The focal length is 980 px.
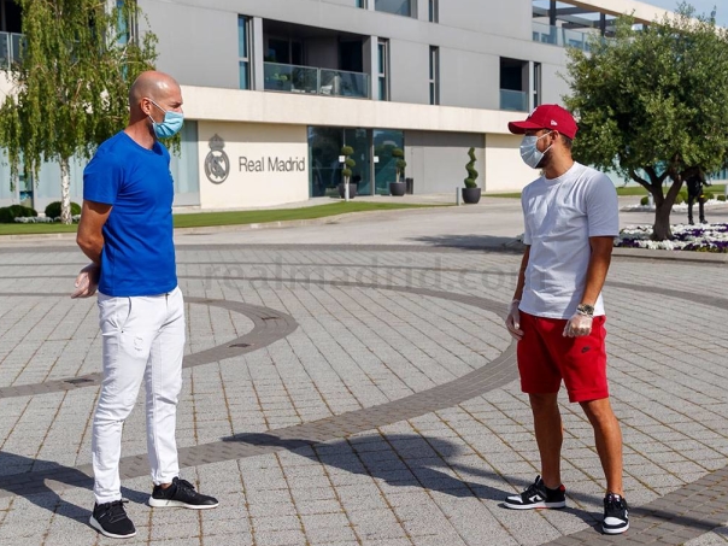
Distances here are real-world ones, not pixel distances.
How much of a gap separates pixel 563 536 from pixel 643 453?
1.41 m

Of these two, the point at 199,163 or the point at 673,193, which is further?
the point at 199,163

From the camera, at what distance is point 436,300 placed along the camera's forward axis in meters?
12.1

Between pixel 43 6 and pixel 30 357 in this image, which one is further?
pixel 43 6

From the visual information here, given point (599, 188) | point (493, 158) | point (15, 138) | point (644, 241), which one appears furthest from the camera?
point (493, 158)

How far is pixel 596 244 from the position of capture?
13.7ft

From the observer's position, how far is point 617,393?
22.8 feet

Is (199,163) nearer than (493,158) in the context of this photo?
Yes

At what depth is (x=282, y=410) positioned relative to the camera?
6638 mm

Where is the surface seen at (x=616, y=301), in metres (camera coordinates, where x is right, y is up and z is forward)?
(3.05, -0.35, 11.86)

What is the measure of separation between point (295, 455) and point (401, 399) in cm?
149

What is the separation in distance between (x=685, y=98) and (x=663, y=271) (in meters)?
4.54

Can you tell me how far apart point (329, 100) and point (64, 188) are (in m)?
14.6

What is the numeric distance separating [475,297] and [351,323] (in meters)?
2.52

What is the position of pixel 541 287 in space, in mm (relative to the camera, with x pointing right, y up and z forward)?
(789, -64, 4357)

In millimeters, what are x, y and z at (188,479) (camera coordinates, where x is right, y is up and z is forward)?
(-917, -1078, 5130)

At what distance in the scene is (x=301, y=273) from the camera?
15.7 meters

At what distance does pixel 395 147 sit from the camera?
44.3m

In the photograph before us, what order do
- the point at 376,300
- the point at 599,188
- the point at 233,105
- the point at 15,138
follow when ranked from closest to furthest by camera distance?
the point at 599,188, the point at 376,300, the point at 15,138, the point at 233,105

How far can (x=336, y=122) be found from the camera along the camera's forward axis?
40296mm

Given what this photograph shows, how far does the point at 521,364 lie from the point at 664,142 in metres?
14.6

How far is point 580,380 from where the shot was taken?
4213 mm

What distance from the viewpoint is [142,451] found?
5.72 meters
